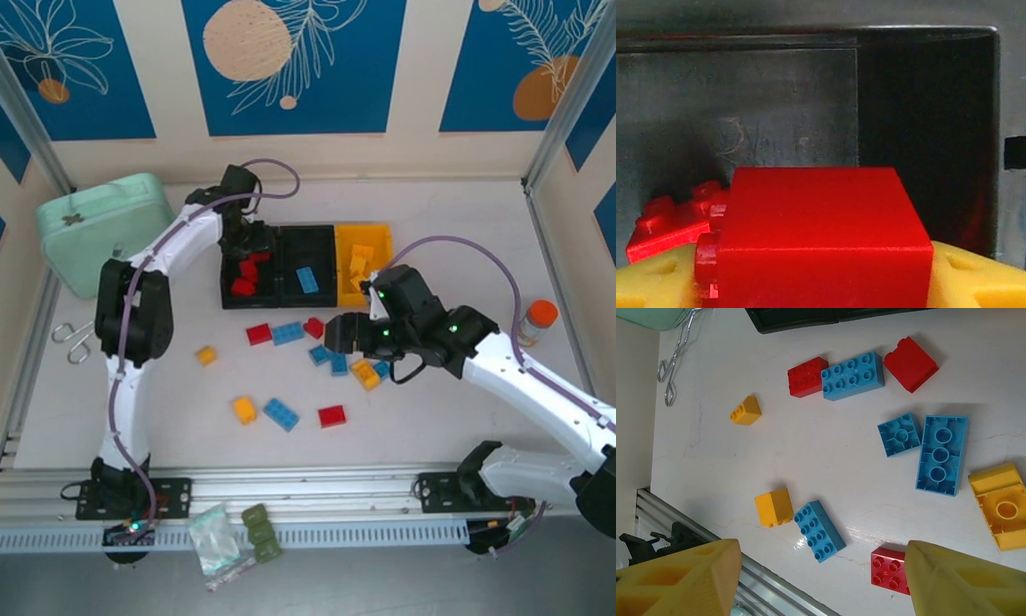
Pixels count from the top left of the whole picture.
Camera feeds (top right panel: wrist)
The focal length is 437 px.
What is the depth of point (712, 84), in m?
0.148
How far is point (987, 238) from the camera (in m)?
0.093
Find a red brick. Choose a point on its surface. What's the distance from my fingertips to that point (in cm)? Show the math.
Where the fingertips would meet: pixel (810, 266), depth ≈ 9.4 cm
Red brick: pixel (823, 266), depth ≈ 7.6 cm
Forward = object depth − fingertip depth = 7.6 − 9.4 = -1.8 cm
Right of the fingertips ≈ 0.2 cm
Down from the fingertips ≈ -0.7 cm
Straight-line distance = √(forward² + right² + down²) = √((-1.8)² + 0.2² + (-0.7)²) = 1.9 cm
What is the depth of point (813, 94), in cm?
15.7
